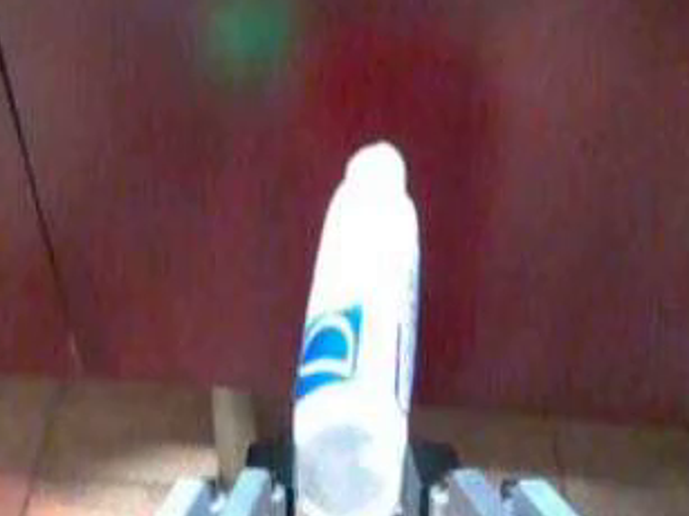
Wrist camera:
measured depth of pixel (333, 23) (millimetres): 456
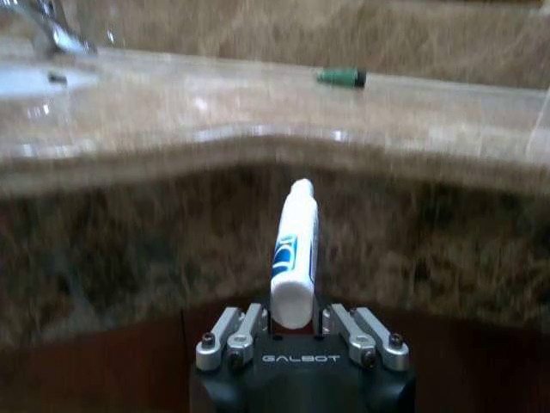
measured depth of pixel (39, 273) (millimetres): 324
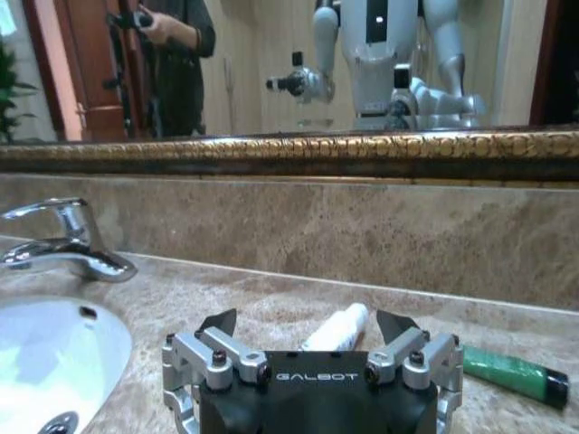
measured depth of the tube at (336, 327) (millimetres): 338
